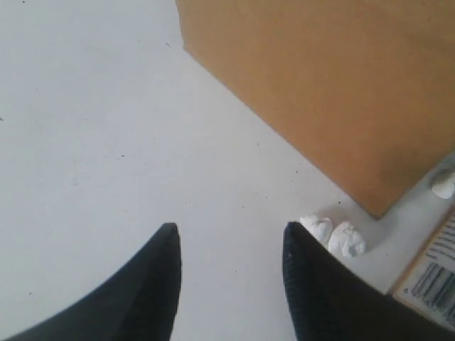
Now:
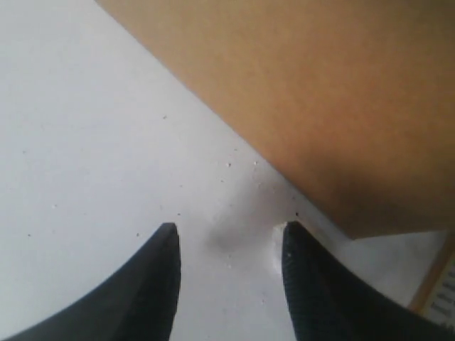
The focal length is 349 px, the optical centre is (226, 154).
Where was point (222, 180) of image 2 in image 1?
[291, 181]
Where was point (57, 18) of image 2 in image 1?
[199, 92]
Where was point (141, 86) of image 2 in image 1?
[244, 127]
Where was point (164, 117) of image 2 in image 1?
[257, 145]
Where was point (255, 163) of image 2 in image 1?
[312, 171]
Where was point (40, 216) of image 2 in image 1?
[190, 194]
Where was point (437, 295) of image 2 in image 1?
[429, 249]
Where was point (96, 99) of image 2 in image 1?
[219, 134]
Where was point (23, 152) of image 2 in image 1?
[182, 161]
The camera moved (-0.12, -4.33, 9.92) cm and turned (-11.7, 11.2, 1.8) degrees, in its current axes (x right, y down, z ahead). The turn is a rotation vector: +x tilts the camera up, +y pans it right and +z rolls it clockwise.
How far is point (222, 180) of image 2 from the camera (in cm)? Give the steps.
Same point in image 1: (291, 181)
Lens distortion: small
Corrected for the turn = (291, 181) rotated by (11.7, -11.2, -1.8) degrees = (222, 108)
Shift in y = 108 − 180 = -72 px
Pixels from centre = 108 − 154 = -46 px
Depth = (focal length × move down − pixels from centre × move ahead) ÷ shift = (349 × (-4.33) − (-46) × 9.92) ÷ (-72) = (-1511.17 − (-456.32)) ÷ (-72) = -1054.85 ÷ (-72) = 14.7 cm
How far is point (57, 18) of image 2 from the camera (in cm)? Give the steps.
Same point in image 1: (199, 92)
Lens distortion: small
Corrected for the turn = (199, 92) rotated by (11.7, -11.2, -1.8) degrees = (121, 13)
Shift in x = 121 − 57 = 64 px
Pixels from centre = 121 − 226 = -105 px
Depth = (focal length × move right − pixels from centre × move ahead) ÷ shift = (349 × (-0.12) − (-105) × 9.92) ÷ 64 = (-41.88 − (-1041.6)) ÷ 64 = 999.72 ÷ 64 = 15.6 cm
